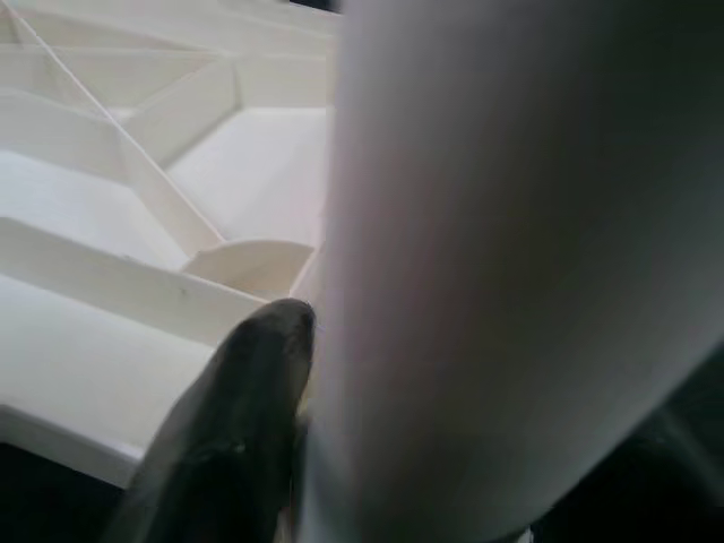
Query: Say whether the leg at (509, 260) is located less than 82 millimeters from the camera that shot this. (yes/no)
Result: yes
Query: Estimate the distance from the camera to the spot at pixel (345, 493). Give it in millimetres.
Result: 63
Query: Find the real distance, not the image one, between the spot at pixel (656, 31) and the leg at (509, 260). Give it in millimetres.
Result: 25
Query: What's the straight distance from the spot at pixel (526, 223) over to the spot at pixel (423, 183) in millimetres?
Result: 12
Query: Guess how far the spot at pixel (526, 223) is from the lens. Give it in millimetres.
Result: 49
